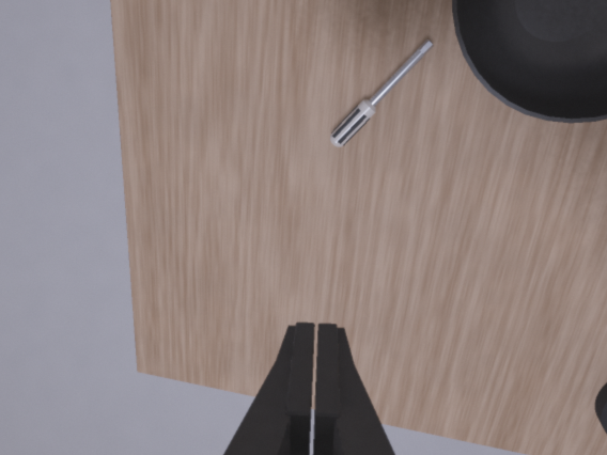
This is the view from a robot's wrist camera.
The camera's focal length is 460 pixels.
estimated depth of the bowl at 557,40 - 35.2 cm.
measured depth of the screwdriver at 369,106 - 38.8 cm.
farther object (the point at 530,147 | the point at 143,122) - The point at 143,122.
